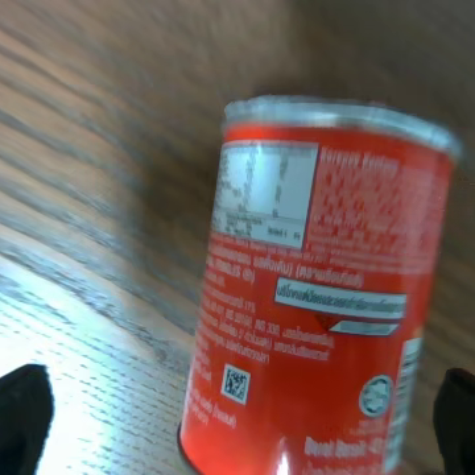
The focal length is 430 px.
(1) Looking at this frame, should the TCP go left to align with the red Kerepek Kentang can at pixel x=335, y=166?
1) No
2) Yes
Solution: 1
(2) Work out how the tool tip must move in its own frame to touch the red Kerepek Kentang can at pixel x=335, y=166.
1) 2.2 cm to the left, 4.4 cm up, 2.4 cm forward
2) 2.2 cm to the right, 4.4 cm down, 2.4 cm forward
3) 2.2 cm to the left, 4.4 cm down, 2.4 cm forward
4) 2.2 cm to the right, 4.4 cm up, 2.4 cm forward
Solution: 4
